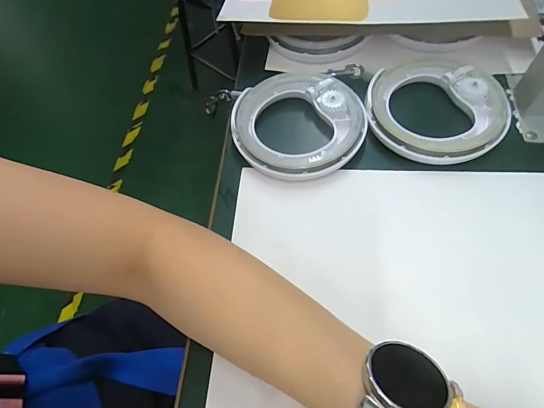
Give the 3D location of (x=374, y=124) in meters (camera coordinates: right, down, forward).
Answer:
(0.101, -0.078, 0.347)

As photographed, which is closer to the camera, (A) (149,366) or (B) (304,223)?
(B) (304,223)

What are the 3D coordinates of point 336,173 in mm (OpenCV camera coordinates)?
(62, -29, 338)

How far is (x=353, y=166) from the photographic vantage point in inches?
13.47

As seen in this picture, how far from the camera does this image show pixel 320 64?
1.351 feet

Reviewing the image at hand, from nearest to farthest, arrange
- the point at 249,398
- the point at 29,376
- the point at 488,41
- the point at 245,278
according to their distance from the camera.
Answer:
the point at 245,278 → the point at 249,398 → the point at 29,376 → the point at 488,41

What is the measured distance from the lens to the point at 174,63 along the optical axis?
1.64 metres

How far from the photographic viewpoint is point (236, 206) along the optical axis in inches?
13.24

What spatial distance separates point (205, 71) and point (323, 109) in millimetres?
1252

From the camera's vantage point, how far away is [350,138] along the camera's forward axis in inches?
12.96

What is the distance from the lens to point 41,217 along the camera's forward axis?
18.8 centimetres

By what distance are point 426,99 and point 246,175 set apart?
213 mm

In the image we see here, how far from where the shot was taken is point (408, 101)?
1.278 feet

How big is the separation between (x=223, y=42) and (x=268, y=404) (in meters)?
1.32

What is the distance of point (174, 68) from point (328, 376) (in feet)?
5.57

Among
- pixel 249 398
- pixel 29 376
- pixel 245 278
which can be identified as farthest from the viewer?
pixel 29 376

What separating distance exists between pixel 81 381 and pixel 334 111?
0.36m

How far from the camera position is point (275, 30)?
40.6cm

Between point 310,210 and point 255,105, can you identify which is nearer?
point 310,210

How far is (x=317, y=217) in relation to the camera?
330 mm

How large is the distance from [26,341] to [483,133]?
0.50 meters

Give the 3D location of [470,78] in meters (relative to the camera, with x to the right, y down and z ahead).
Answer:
(0.197, -0.125, 0.351)

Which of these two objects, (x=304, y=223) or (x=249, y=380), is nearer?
(x=249, y=380)
